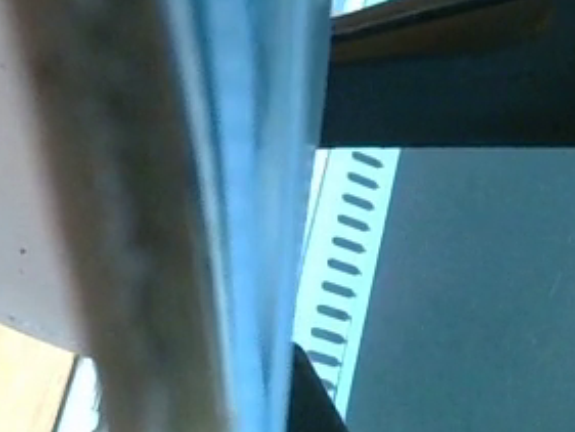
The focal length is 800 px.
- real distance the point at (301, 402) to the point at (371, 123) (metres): 0.027
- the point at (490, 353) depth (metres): 0.438
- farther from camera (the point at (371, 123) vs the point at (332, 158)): point at (332, 158)
